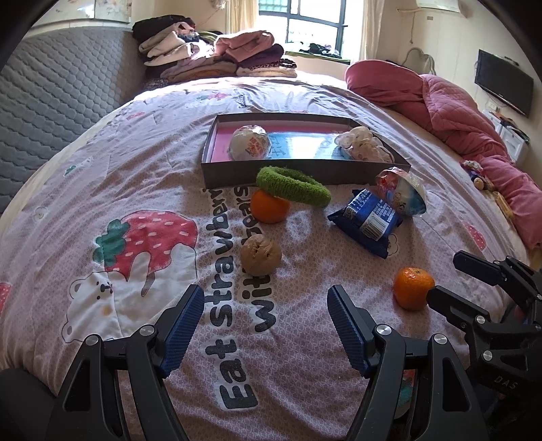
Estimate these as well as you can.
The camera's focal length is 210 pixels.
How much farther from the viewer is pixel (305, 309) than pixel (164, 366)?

3.5 inches

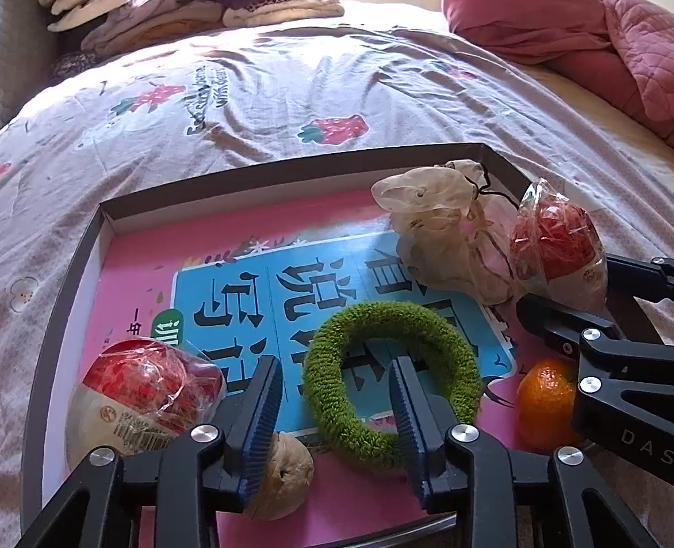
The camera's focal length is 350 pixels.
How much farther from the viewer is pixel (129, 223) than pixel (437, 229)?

1.8 inches

